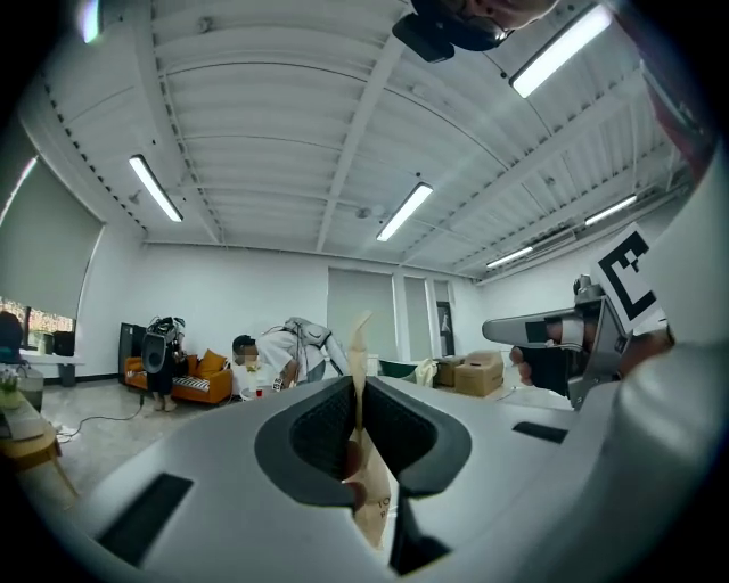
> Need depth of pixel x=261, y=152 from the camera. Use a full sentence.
Seen from the camera, pixel x=261, y=152 lies at a depth of 1324 mm.
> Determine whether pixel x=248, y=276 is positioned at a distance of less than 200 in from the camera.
yes
